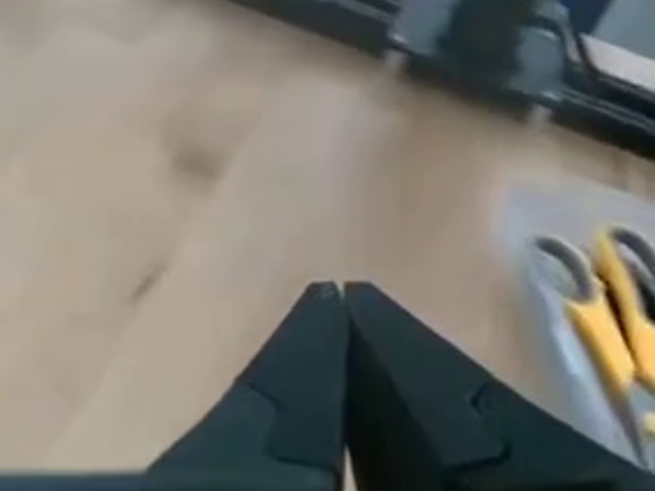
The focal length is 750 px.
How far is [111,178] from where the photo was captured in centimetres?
35.8

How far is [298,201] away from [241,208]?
0.111ft

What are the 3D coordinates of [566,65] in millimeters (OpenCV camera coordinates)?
(171, -130, 544)

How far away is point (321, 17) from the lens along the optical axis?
0.528 metres

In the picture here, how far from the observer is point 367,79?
50.7 cm

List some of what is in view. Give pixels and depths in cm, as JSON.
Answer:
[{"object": "scissors", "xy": [605, 305], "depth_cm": 36.2}]

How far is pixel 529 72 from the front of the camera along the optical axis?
1.718ft

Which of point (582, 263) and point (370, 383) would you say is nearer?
point (370, 383)

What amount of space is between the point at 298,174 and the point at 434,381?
1.093 ft

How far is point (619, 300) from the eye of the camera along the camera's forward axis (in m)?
0.370

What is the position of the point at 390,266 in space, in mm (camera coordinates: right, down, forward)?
(30, 10, 372)

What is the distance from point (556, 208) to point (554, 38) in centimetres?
19.1

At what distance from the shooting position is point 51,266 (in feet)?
1.006

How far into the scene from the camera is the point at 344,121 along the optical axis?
45.8 cm

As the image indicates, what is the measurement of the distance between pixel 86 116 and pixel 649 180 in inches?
14.46

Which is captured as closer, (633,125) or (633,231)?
(633,231)

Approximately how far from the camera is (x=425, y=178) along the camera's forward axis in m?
0.439

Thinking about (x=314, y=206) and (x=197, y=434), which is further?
(x=314, y=206)
